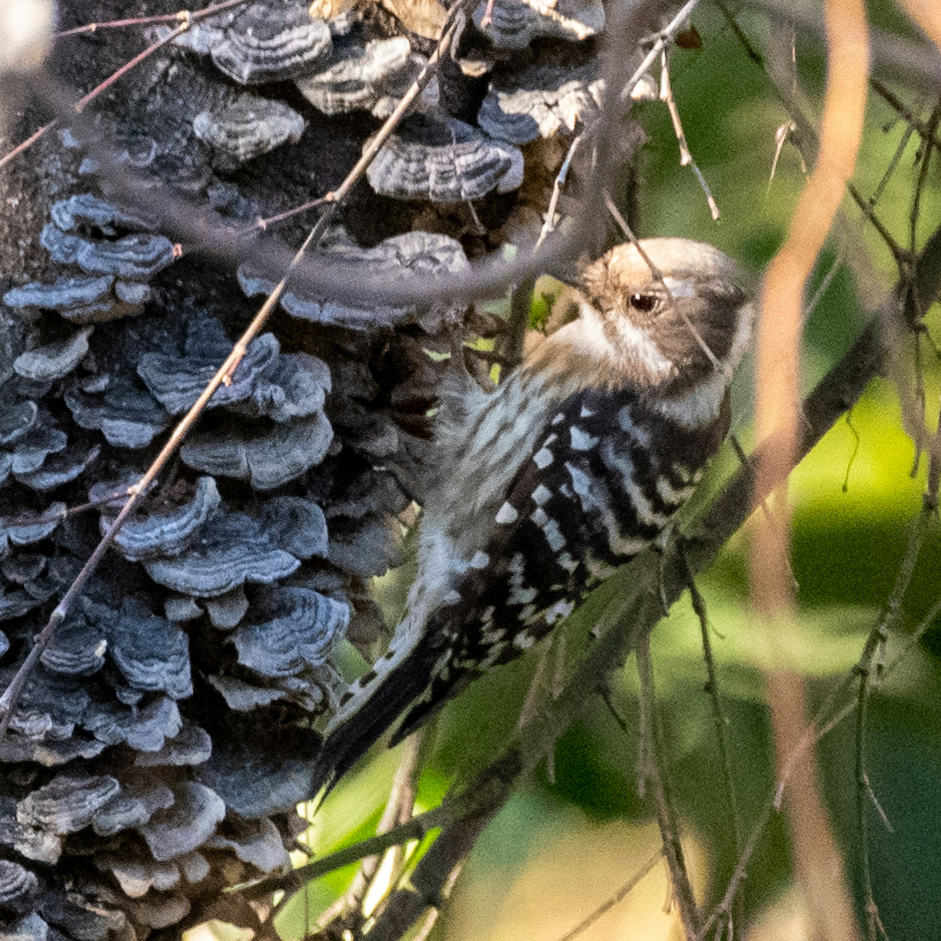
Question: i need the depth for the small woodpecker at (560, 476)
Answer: ~40.6 cm

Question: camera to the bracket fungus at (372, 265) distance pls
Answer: ~33.3 cm

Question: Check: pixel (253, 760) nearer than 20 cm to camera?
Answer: no

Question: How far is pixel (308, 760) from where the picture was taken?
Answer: ~34.7 cm

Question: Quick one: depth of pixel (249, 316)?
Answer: ~33.6 cm

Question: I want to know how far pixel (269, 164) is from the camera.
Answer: ~33.4 cm

